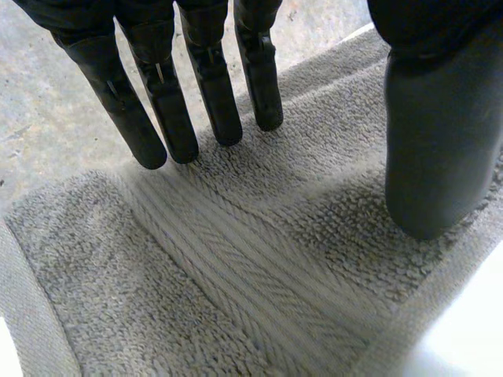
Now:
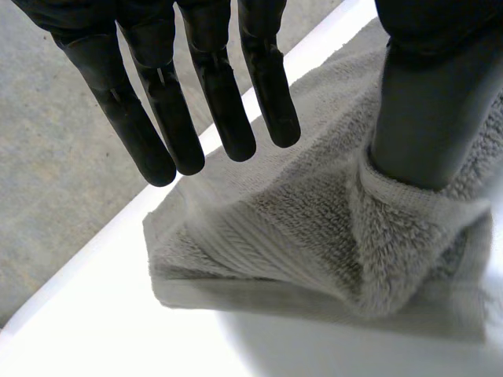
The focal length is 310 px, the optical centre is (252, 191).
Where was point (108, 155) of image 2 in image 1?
[4, 183]
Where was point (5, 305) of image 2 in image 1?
out of view
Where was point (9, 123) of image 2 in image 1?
out of view
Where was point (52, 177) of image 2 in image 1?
out of view
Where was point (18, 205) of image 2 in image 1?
out of view
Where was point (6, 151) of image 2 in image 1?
out of view
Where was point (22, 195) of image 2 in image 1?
out of view
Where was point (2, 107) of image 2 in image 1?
out of view
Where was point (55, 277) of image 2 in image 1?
out of view
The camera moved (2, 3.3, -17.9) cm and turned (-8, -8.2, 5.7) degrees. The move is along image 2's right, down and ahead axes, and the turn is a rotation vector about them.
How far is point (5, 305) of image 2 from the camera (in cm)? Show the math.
In image 1: out of view, so can't triangulate
Depth ≈ 57.1 cm
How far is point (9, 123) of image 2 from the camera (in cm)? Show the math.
In image 1: out of view, so can't triangulate
Depth ≈ 54.2 cm
